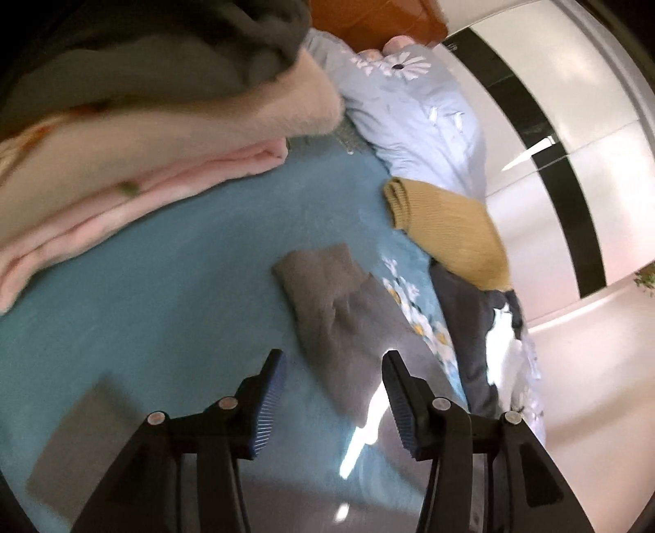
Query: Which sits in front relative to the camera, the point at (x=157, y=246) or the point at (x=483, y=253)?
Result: The point at (x=157, y=246).
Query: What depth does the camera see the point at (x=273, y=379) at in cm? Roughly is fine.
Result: ~10 cm.
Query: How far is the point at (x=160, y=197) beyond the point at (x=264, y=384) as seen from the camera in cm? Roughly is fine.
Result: ~5 cm.
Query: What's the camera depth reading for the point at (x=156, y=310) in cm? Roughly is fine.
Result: ~13 cm.
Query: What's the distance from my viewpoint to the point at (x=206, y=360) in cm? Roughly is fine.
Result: ~15 cm.
